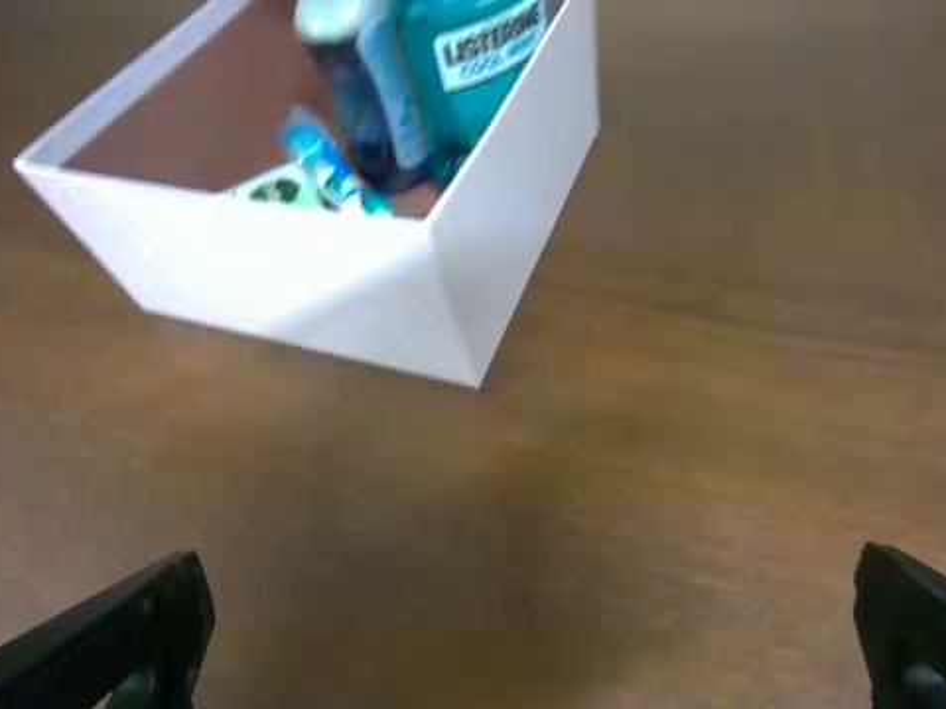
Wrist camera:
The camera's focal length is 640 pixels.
Measured from the fingertips in the gripper frame, the bottle at pixel [345, 28] lies 7.9 cm to the left, 8.5 cm up and 25.0 cm forward.
